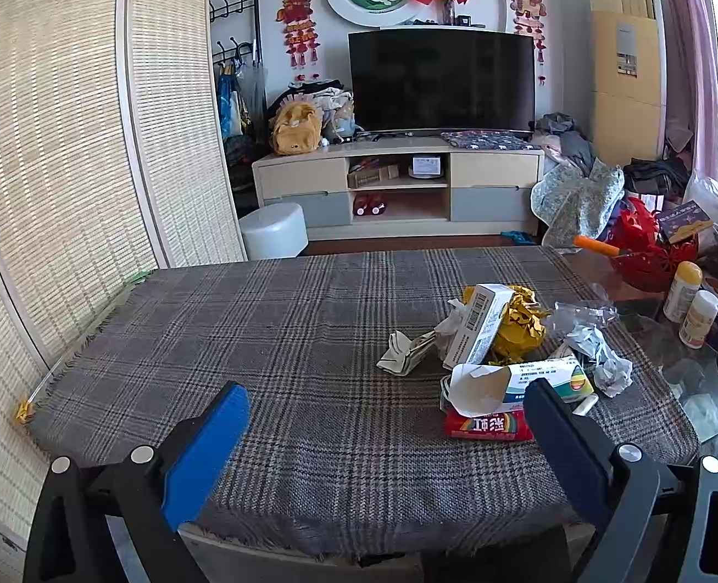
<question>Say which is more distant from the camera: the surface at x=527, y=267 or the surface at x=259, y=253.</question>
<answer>surface at x=259, y=253</answer>
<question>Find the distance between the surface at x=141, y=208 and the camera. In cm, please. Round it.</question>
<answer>78</answer>
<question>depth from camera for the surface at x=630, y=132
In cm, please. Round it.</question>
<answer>126</answer>
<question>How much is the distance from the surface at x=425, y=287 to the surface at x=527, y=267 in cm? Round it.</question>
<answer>21</answer>
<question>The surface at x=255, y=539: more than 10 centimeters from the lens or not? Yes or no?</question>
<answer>Yes.</answer>
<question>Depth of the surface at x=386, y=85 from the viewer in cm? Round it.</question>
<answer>168</answer>
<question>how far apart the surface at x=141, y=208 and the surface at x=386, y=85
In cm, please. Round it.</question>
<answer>150</answer>
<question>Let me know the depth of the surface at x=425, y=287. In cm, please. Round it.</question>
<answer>57</answer>
